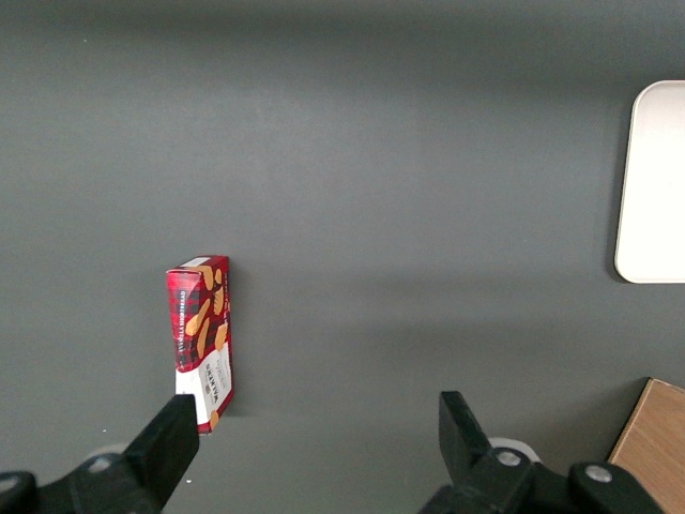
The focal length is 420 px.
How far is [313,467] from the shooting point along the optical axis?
0.589 m

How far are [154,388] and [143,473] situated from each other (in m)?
0.524

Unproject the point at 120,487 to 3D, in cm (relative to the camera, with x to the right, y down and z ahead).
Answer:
(-4.8, 4.8, 8.9)

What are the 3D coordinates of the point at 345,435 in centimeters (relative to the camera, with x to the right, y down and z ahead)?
(0.0, 24.3, 58.3)

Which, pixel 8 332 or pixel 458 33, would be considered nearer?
pixel 458 33

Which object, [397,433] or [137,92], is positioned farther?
[397,433]

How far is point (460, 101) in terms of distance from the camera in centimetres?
51.4

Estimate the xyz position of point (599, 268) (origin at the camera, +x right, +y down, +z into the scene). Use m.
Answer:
(0.340, 0.008, 0.552)

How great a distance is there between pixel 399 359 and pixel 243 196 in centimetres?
29.9

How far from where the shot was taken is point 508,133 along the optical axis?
0.521m

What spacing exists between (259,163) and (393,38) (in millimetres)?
223

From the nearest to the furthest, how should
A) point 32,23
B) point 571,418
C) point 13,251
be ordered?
point 32,23
point 13,251
point 571,418

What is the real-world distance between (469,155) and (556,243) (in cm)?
16.5

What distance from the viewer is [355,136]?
0.518 m

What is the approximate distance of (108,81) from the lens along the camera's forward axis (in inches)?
19.85

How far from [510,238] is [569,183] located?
0.336ft

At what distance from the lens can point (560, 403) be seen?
1.900 ft

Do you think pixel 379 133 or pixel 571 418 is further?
pixel 571 418

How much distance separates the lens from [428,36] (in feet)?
1.643

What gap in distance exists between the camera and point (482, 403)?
59.7 centimetres

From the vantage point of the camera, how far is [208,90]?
0.507m

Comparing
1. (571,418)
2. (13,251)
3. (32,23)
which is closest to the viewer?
(32,23)

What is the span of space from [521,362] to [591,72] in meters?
0.383
